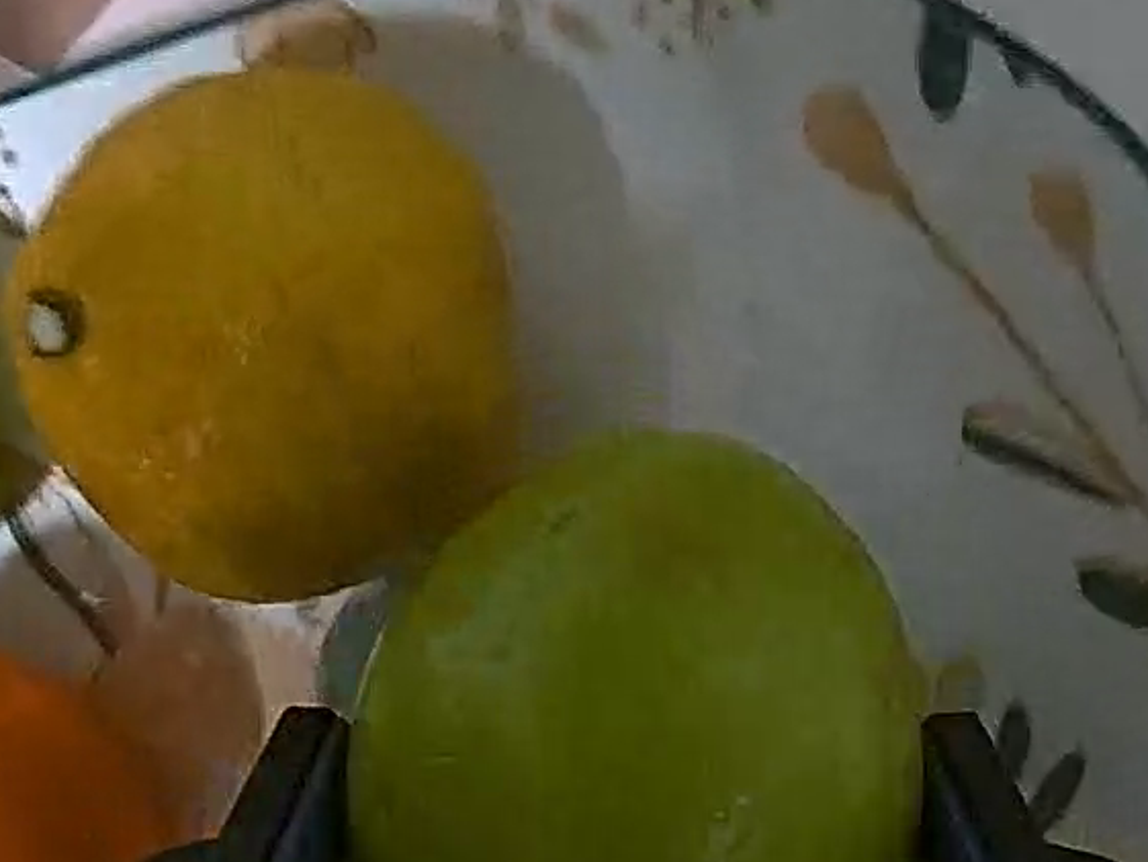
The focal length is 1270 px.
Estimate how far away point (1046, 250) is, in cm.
12.5
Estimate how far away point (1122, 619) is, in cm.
12.5
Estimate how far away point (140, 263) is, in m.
0.11
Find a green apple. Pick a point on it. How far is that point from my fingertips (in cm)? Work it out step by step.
Where the fingertips would meet: at (634, 763), depth ≈ 12.9 cm
Green apple: at (639, 709), depth ≈ 9.3 cm
Ahead = object depth − fingertip depth = 9.3 − 12.9 = -3.6 cm
Right of the fingertips ≈ 0.0 cm
Down from the fingertips ≈ -1.5 cm
Distance = √(ahead² + right² + down²) = √((-3.6)² + 0.0² + (-1.5)²) = 3.9 cm
